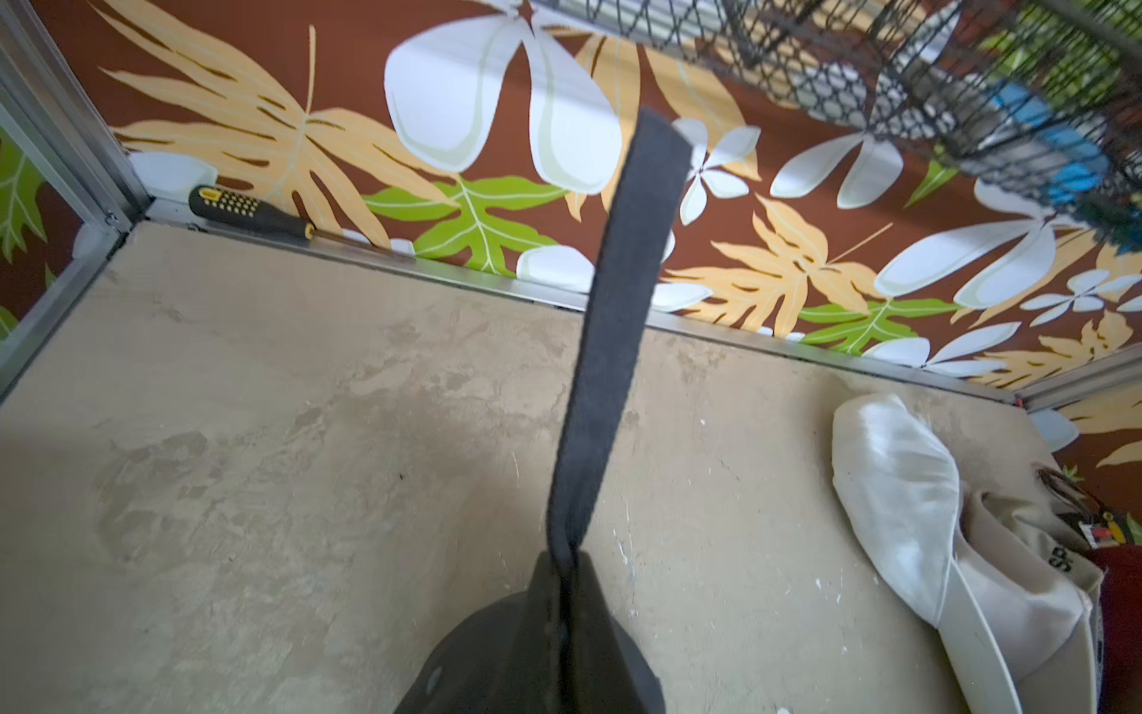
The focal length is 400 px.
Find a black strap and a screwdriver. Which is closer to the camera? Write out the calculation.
Black strap: pixel (577, 464), depth ≈ 8.1 cm
Screwdriver: pixel (220, 204), depth ≈ 35.6 cm
Depths: 8.1 < 35.6
Closer to the camera: black strap
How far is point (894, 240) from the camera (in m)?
0.400
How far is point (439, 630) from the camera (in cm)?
26.6
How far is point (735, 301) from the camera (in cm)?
48.3
